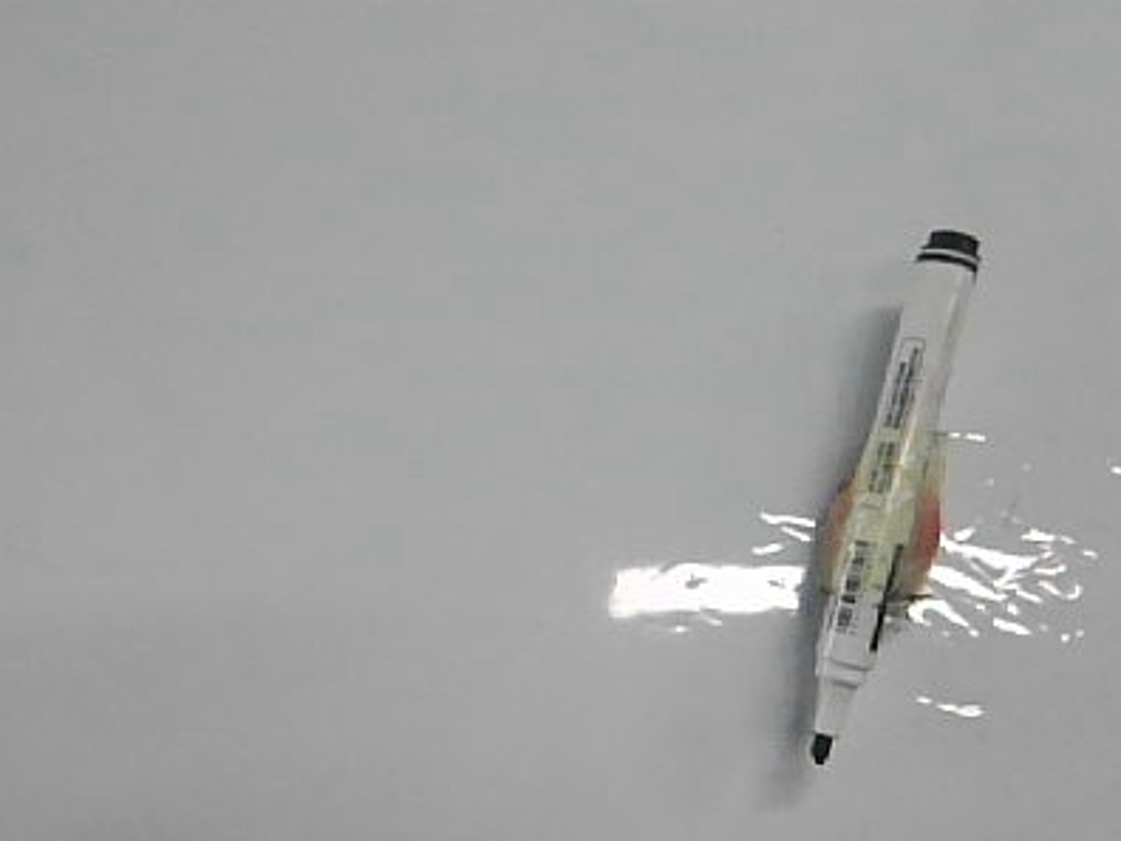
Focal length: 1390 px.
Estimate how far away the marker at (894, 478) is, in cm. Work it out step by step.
Actual span ≈ 12.7 cm
Edges: (838, 732), (950, 229)
Span in pixels = √((950 − 838)² + (732 − 229)²) = 515 px
Depth = focal length × actual span / span in pixels = 1390 × 12.7 / 515 = 34.3 cm
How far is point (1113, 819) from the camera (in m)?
0.366
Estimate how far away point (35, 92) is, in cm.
36.9
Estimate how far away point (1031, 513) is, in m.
0.369
